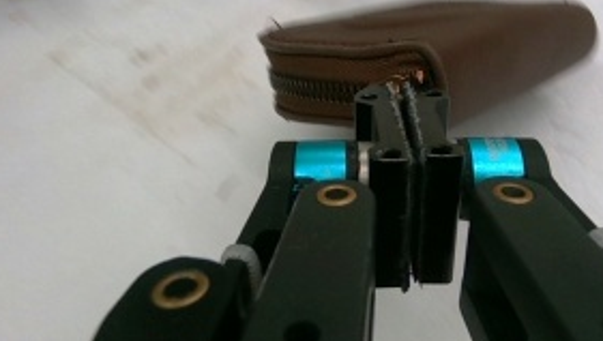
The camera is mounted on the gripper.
> depth from camera for the spot at [432, 43]
(in cm)
13.1
> Calculate the distance from the spot at [112, 277] to the spot at [554, 106]. (in cm)
18.4
> Say which is nearer to the lens: the spot at [436, 301] or the spot at [112, 277].
spot at [436, 301]
> The spot at [164, 161] vs the spot at [554, 106]: is the first one nearer the camera? (Y/N)
N.
> From this vantage point, how far off is the spot at [5, 198] (cm)?
24.3
> I'd like to know the distance between the spot at [5, 198] and the spot at [436, 301]. (in cm)
21.1
> Depth to the spot at [271, 114], please. (in cm)
21.9
